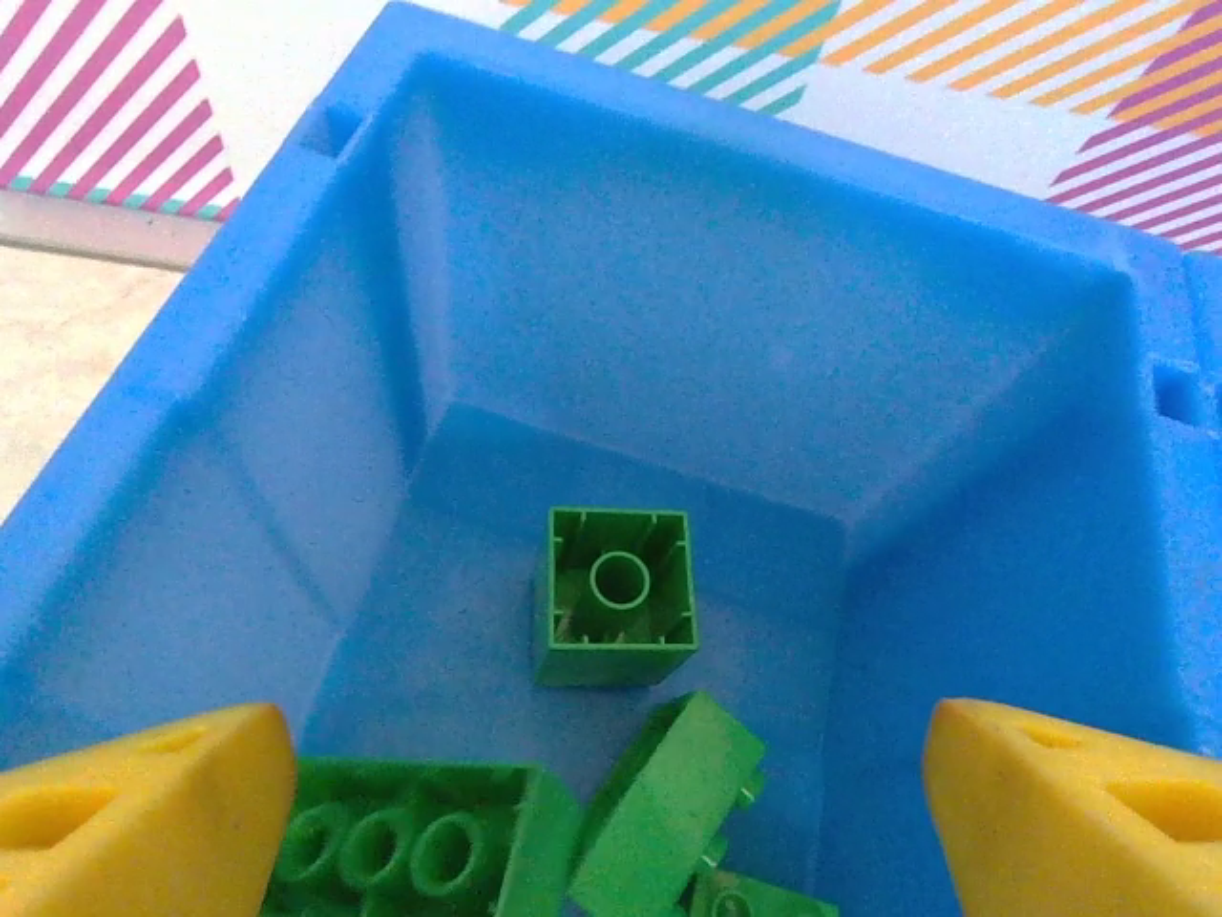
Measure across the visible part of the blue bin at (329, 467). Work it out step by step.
True span ≈ 15.1 cm
Opposite edges: (583, 794), (708, 102)
Apparent span = √((708 - 583)² + (794 - 102)²) = 703 px
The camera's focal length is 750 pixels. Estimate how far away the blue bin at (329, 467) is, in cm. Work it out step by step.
Distance = focal length × true span / apparent span = 750 × 15.1 / 703 = 16.1 cm
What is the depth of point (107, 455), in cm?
9.3
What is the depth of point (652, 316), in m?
0.170
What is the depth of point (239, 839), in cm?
8.1
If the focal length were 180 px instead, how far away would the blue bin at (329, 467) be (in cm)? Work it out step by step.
Distance = focal length × true span / apparent span = 180 × 15.1 / 703 = 3.9 cm
